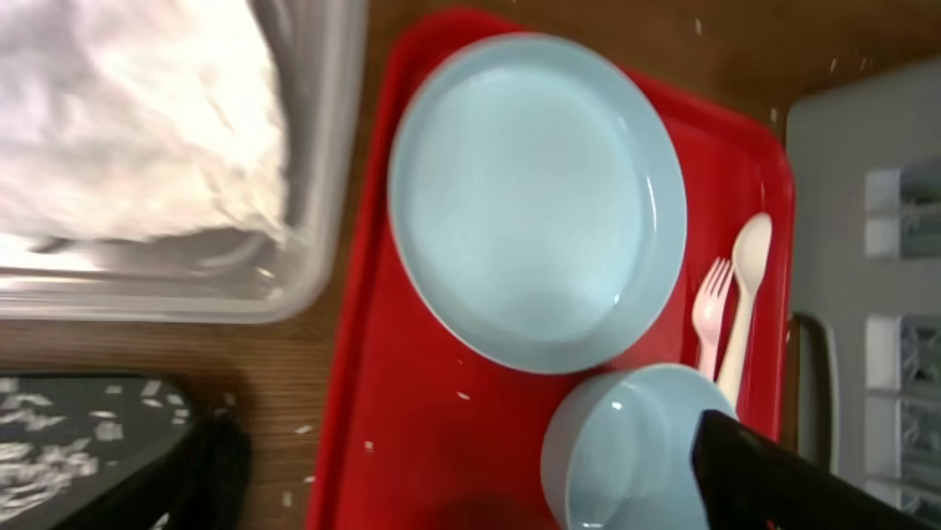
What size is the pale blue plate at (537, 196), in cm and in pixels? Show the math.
True span ≈ 18.6 cm
Edge pixels: (537, 36), (537, 371)
Span in the image = 371 - 36 = 335 px
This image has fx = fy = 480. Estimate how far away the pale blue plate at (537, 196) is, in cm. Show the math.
Depth = focal length × true span / span in the image = 480 × 18.6 / 335 = 26.7 cm
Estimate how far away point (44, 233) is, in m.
0.181
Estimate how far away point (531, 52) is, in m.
0.270
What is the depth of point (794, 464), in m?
0.069
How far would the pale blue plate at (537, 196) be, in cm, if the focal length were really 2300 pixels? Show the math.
Depth = focal length × true span / span in the image = 2300 × 18.6 / 335 = 127.7 cm
